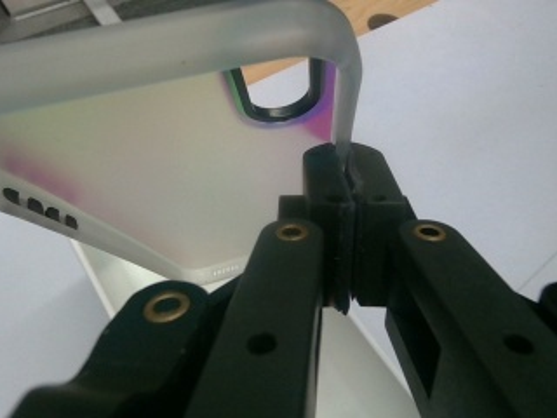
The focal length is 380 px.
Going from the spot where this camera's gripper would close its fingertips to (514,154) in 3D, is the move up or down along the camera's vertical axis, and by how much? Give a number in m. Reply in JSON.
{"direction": "up", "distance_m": 0.049}

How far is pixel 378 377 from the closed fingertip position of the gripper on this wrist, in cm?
19.3

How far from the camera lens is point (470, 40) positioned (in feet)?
1.39

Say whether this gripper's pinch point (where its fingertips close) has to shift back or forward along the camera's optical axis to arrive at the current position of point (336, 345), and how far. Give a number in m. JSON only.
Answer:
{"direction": "forward", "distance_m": 0.150}

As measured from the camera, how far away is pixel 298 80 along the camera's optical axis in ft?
1.27

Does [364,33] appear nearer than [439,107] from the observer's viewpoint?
No

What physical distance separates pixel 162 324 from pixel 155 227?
0.12 m

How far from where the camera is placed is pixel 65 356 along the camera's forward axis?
258mm

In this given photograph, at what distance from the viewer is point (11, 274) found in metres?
0.28

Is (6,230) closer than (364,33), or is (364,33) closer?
(6,230)

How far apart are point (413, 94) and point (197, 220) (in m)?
0.30

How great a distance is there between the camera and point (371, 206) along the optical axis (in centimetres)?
8.5

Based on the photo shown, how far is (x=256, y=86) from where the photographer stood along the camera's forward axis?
15.00 inches

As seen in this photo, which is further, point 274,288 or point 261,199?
point 261,199

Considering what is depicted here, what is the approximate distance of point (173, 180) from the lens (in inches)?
5.63

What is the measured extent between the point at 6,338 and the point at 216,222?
0.19 metres

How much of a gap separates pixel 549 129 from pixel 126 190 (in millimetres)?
407

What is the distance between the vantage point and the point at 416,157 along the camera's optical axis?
0.34 metres

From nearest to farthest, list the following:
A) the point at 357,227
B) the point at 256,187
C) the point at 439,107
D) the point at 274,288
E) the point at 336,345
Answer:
1. the point at 274,288
2. the point at 357,227
3. the point at 256,187
4. the point at 336,345
5. the point at 439,107

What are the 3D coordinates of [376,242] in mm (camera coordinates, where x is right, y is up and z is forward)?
(23, -8, 87)

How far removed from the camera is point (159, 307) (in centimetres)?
6.6

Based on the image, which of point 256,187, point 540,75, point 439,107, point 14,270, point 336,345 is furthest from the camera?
point 540,75

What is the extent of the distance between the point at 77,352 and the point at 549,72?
52.8cm

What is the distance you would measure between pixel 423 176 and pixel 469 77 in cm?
15.2

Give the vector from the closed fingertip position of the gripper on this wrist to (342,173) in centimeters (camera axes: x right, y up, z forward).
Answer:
(0.3, 0.5, -0.5)

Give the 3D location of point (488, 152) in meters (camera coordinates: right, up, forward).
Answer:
(0.203, 0.055, 0.347)

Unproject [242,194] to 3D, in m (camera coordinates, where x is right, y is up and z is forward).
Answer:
(-0.015, 0.006, 0.163)
